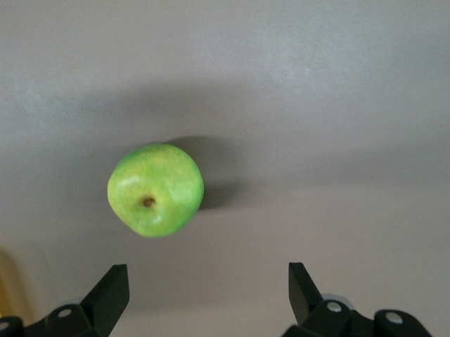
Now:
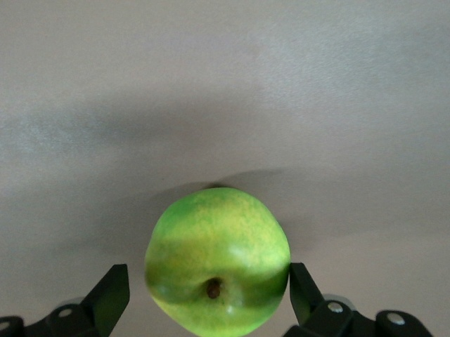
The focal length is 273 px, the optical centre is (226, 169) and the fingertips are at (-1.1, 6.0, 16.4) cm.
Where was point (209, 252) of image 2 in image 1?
[142, 177]
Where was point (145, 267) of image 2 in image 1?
[107, 188]
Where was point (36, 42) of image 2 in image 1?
[39, 35]
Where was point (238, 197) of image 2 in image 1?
[168, 148]
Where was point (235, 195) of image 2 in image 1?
[167, 147]
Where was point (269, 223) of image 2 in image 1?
[185, 165]
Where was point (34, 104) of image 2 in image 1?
[37, 79]
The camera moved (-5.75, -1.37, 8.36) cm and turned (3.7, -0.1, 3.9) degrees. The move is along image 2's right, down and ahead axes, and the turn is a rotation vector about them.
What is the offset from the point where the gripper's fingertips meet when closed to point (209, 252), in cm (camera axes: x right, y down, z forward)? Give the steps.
Match in image 1: (142, 177)
Lens distortion: small
Without the rotation = (142, 177) rotated by (-3.7, 0.1, -3.9) degrees = (143, 200)
Parallax in x = 143 - 209 = -66 px
Pixels from centre = 143 - 226 = -83 px
Depth = (focal length * move right - pixels from centre * move ahead) / parallax = (273 * (-5.75) - (-83) * 8.36) / (-66) = (-1569.75 - (-693.88)) / (-66) = -875.87 / (-66) = 13.3 cm
Right of the camera = (x - centre x) * depth / focal length = (209 - 226) * 13.3 / 273 = -0.8 cm
Down from the camera = (y - centre y) * depth / focal length = (252 - 169) * 13.3 / 273 = 4.0 cm
Offset = (right, down, depth) - fingertips = (-0.8, 4.0, 13.3) - (-1.1, 6.0, 16.4) = (0.3, -2.0, -3.1) cm
Between the fingers? no
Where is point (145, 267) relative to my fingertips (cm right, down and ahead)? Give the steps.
Match in image 1: (107, 188)
Lens distortion: small
Without the rotation = (107, 188) rotated by (-3.7, 0.1, -3.9) degrees = (109, 214)
Parallax in y = 214 - 267 = -53 px
Pixels from centre = 214 - 169 = 45 px
Depth = (focal length * move down - pixels from centre * move ahead) / parallax = (273 * (-1.37) - 45 * 8.36) / (-53) = (-374.01 - 376.2) / (-53) = -750.21 / (-53) = 14.2 cm
Right of the camera = (x - centre x) * depth / focal length = (145 - 226) * 14.2 / 273 = -4.2 cm
Down from the camera = (y - centre y) * depth / focal length = (267 - 169) * 14.2 / 273 = 5.1 cm
Offset = (right, down, depth) - fingertips = (-4.2, 5.1, 14.2) - (-1.1, 6.0, 16.4) = (-3.1, -0.9, -2.2) cm
Between the fingers? maybe
